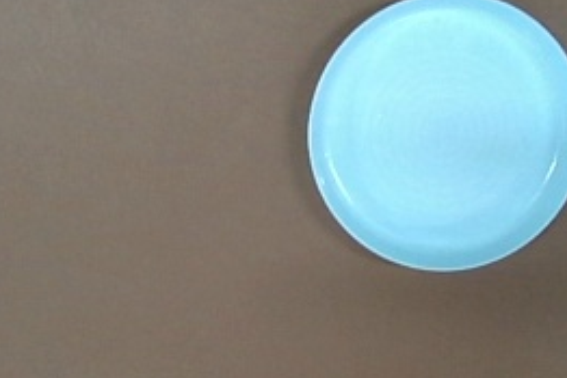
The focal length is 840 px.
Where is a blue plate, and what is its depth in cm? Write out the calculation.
Location: (446, 111)
Edge pixels: (347, 230), (546, 32)
Apparent size = sqrt((546 - 347)^2 + (230 - 32)^2) = 281 px
Real size: about 18.7 cm
Distance from the camera = focal length * real size / apparent size = 840 * 18.7 / 281 = 55.9 cm
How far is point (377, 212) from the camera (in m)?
0.582
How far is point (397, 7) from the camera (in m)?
0.544
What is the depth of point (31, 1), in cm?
54.9
